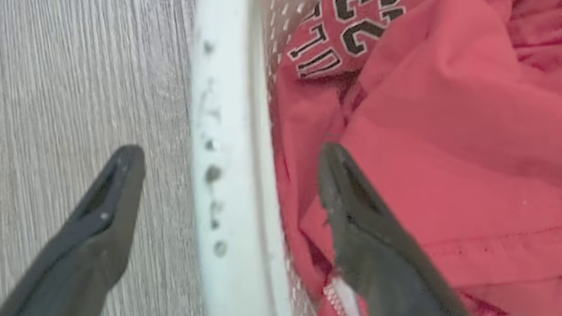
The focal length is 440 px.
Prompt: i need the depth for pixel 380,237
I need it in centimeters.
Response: Approx. 8.2 cm

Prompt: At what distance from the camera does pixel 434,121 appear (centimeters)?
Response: Approx. 17.2 cm

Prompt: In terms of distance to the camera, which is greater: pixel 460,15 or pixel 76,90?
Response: Pixel 76,90

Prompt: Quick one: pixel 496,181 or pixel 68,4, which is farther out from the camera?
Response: Pixel 68,4

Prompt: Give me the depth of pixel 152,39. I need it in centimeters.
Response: Approx. 23.2 cm

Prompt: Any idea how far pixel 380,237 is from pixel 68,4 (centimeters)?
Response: Approx. 22.5 cm

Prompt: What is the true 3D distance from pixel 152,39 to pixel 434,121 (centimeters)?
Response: Approx. 15.3 cm

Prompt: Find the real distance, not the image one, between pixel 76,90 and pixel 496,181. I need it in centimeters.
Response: Approx. 20.6 cm

